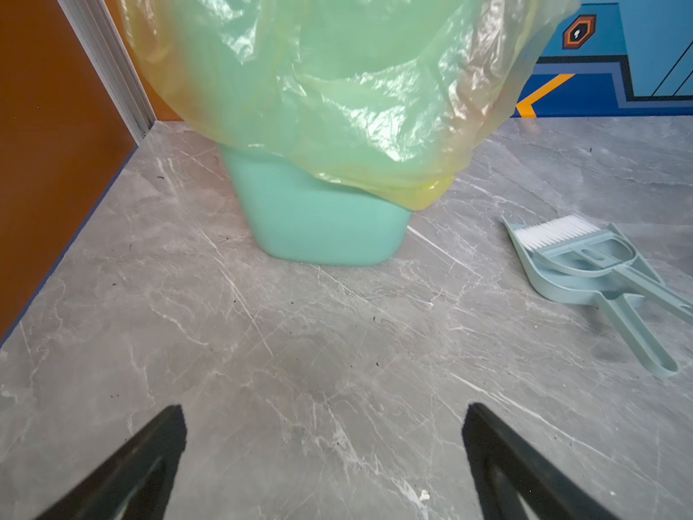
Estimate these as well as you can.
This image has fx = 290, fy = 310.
Please tell me the depth of the bag at (369, 112) as seen from the camera. Round it. Say it as you would aloud. -> sixteen centimetres
Tell me whether point (608, 342) is closer to the camera than point (157, 40). Reply YES or NO. -> NO
Looking at this photo, what's the depth of the bin at (324, 224)? Round it. Say it as you would aloud. -> twenty-seven centimetres
Find the real distance, not the image one, between the bin at (324, 224) and the bag at (369, 112). Round it. Say it as you would aloud. -> thirteen centimetres
Find the distance between point (667, 498) and the camera. Round it. Say it as you would aloud. -> twenty-three centimetres
I'd like the distance from the camera to point (612, 155). Round it. Say it as you would aloud. -> forty-eight centimetres
